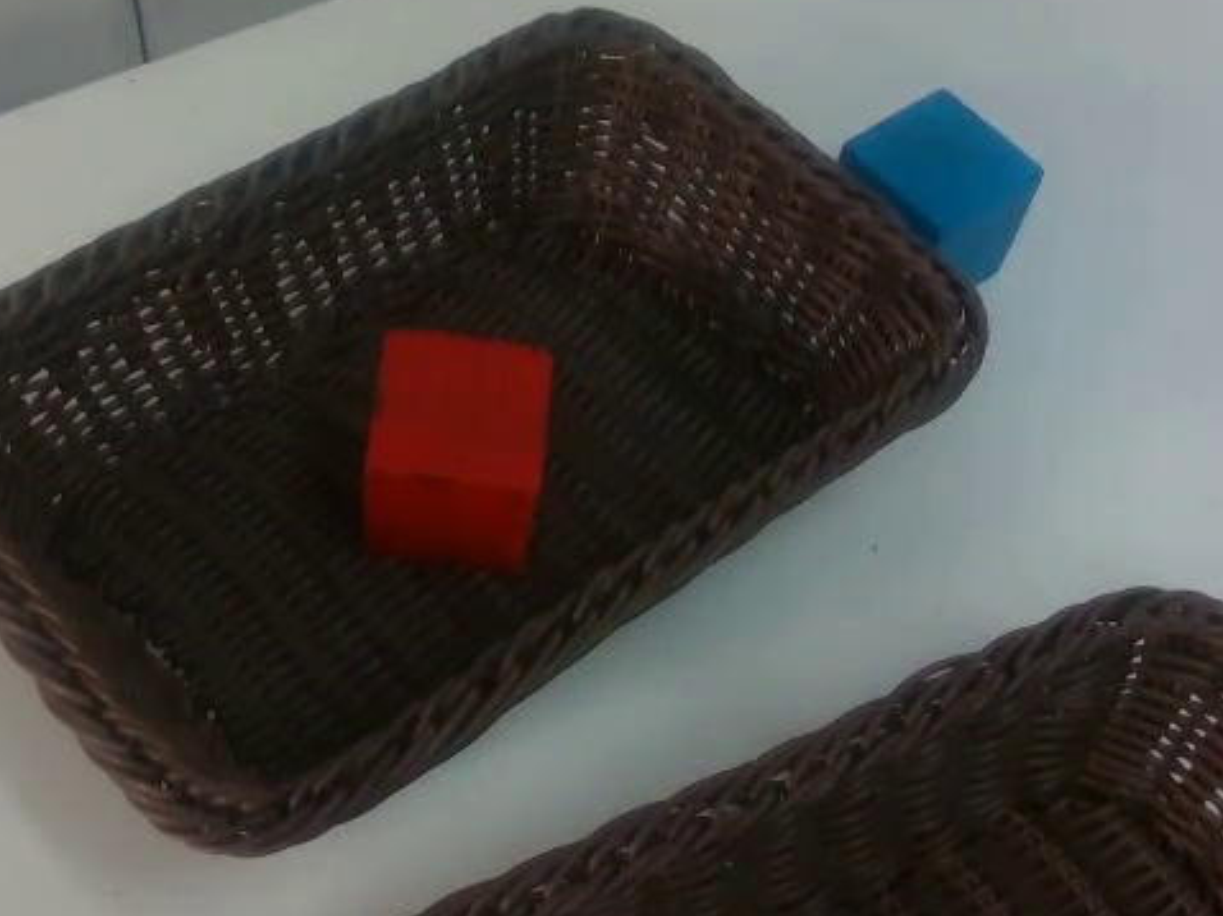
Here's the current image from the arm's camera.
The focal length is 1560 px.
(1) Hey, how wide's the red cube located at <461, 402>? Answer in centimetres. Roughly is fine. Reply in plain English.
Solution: The span of the red cube located at <461, 402> from edge to edge is 5 centimetres.
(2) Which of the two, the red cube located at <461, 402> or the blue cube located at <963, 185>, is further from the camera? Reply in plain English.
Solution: Of the red cube located at <461, 402> and the blue cube located at <963, 185>, the more distant from the viewpoint is the blue cube.
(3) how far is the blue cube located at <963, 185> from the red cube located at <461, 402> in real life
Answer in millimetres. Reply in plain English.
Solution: Taking depth into account, the red cube located at <461, 402> and the blue cube located at <963, 185> are 203 millimetres apart.
